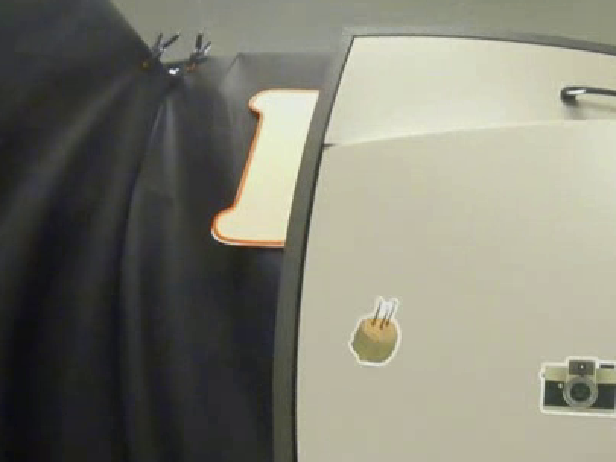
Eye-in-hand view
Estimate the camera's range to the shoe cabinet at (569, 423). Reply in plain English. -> 22.0 centimetres or so.
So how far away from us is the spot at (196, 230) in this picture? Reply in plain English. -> About 83.8 centimetres from the camera.
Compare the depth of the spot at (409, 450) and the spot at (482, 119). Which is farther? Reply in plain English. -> The spot at (482, 119) is further.
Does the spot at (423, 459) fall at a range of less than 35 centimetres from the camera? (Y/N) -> Y
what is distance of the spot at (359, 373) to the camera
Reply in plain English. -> The spot at (359, 373) sits about 31.5 centimetres away.
